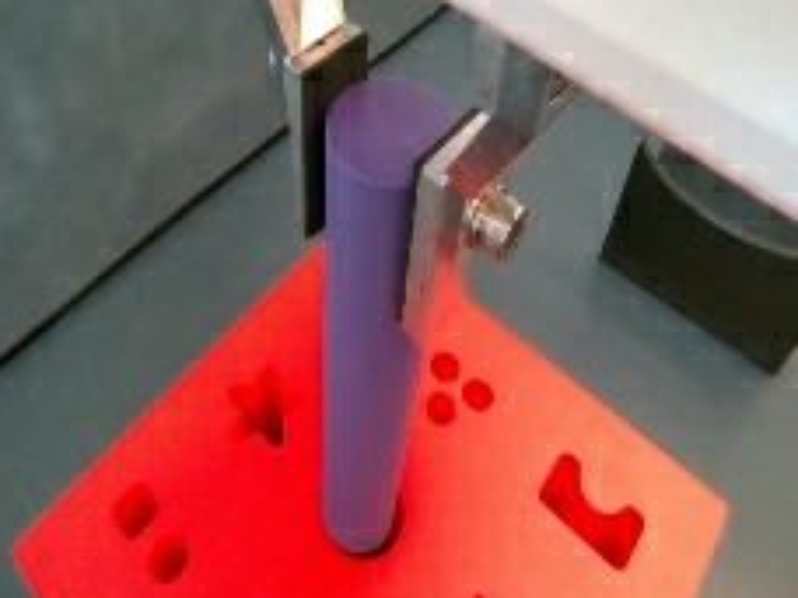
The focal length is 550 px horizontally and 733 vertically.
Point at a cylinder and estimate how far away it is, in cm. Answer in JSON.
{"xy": [376, 134], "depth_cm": 12.6}
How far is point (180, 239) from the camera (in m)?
0.408
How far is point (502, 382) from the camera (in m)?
0.278
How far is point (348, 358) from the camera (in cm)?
15.9
